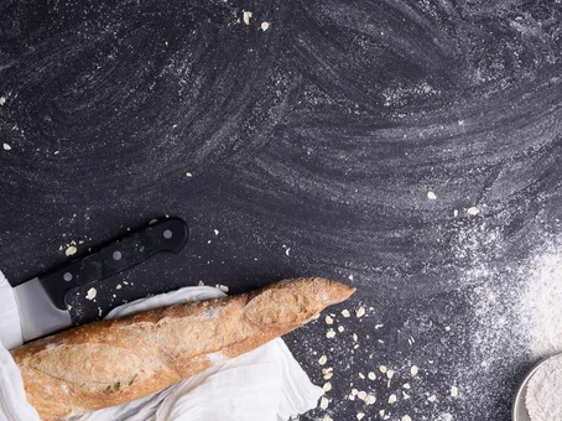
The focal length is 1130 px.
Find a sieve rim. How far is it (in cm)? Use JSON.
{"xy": [521, 404], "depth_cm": 91.4}
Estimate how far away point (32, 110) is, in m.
0.90
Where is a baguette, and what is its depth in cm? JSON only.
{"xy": [162, 346], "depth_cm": 86.3}
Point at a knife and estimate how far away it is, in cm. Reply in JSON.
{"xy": [90, 270], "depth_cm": 89.4}
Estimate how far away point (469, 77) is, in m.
0.91
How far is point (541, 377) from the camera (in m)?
0.91
